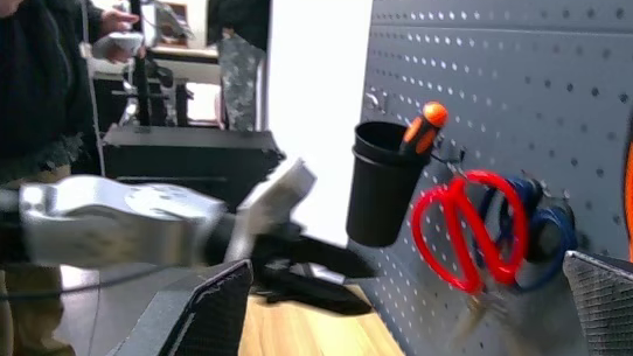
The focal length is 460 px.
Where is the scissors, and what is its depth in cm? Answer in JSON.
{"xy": [450, 196], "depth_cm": 34.7}
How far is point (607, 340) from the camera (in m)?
0.089
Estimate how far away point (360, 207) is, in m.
0.482
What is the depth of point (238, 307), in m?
0.096
